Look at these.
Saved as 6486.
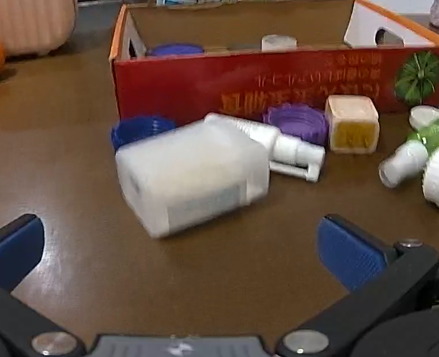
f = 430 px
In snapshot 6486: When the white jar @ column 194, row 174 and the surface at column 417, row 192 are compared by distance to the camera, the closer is the white jar @ column 194, row 174.
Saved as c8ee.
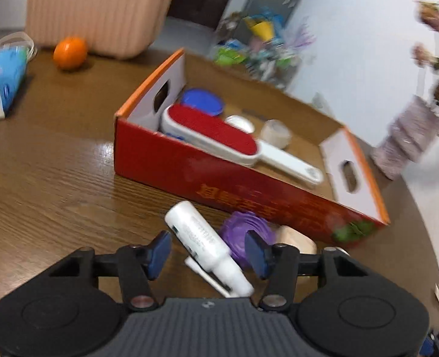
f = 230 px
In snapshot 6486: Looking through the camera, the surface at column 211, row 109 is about 36 cm away.
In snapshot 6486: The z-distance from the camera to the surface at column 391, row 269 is 9 cm.
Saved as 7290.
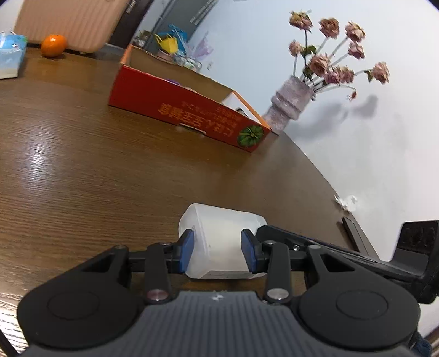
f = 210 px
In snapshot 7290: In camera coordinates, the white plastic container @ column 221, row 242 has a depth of 15 cm.
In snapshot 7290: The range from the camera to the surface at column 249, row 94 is 129 cm.
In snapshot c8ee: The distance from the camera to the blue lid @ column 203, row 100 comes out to 33 cm.
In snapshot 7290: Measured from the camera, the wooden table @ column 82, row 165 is 17 cm away.
